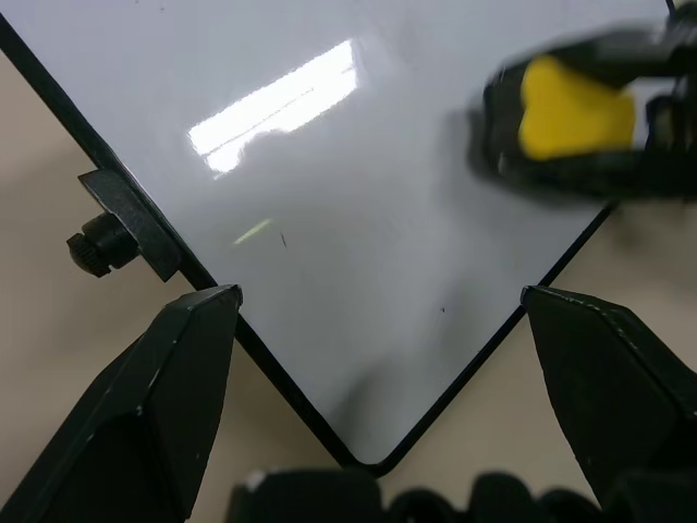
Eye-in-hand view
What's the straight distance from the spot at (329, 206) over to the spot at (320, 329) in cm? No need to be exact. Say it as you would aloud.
four centimetres
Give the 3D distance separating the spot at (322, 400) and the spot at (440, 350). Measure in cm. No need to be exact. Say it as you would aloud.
four centimetres
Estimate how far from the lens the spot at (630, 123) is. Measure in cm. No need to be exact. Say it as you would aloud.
fifteen centimetres
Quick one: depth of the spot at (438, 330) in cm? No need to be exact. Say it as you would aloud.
fourteen centimetres
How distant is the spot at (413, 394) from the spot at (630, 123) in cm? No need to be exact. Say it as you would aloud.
twelve centimetres
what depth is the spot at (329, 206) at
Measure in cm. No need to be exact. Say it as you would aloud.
thirteen centimetres
